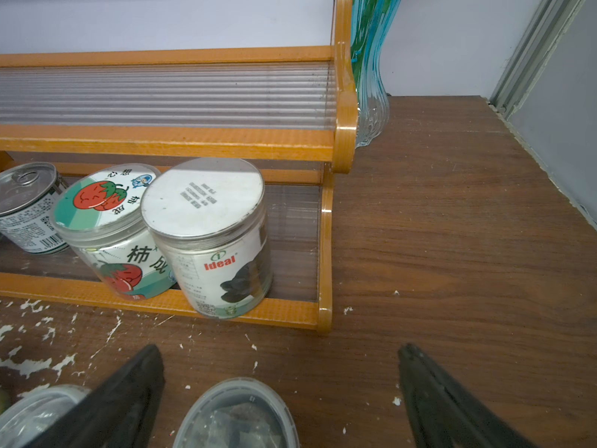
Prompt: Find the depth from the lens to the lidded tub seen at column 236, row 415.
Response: 14.5 cm, roughly.

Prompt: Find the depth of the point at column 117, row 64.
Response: 21.2 cm, roughly.

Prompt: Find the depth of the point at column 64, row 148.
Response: 14.2 cm, roughly.

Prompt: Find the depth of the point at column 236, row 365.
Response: 21.5 cm, roughly.

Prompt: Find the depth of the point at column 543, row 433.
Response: 20.0 cm, roughly.

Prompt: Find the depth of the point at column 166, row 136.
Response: 14.2 cm, roughly.

